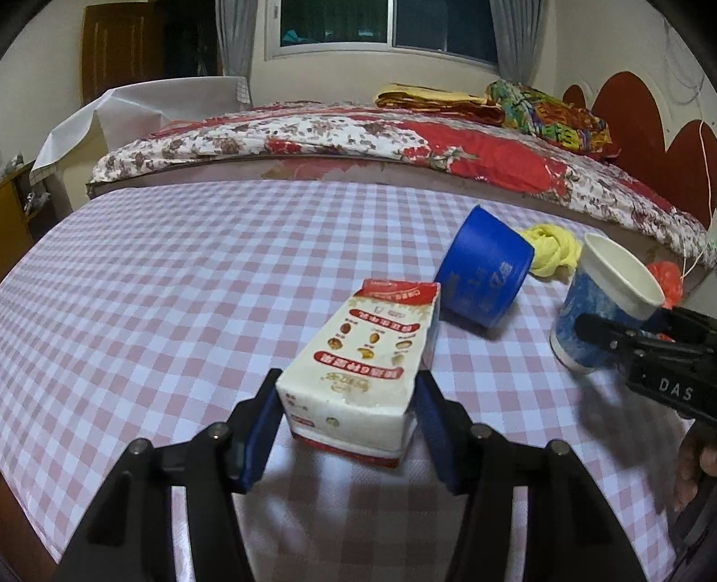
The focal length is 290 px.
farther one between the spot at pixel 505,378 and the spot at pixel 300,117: The spot at pixel 300,117
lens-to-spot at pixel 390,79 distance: 152.5 cm
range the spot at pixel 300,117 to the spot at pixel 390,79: 156.3 cm
